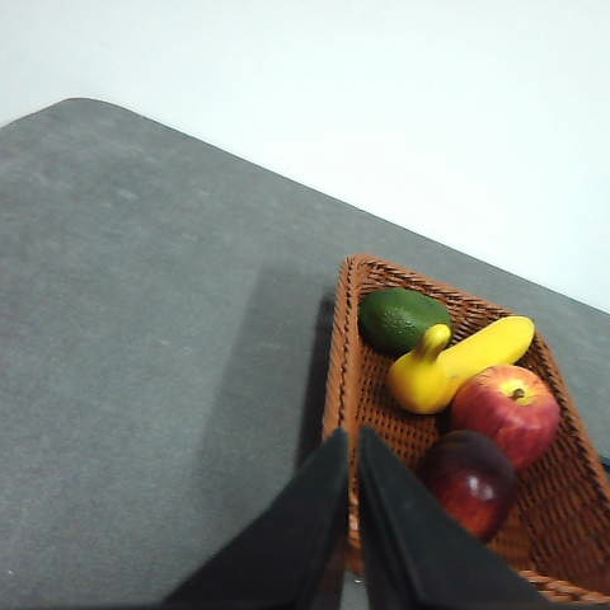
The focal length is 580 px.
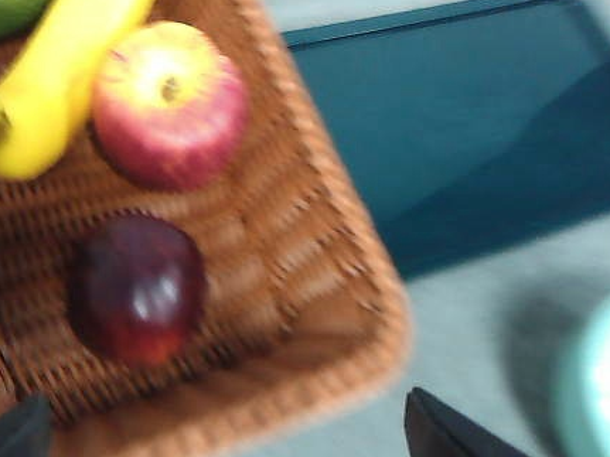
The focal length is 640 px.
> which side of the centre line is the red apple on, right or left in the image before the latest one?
Right.
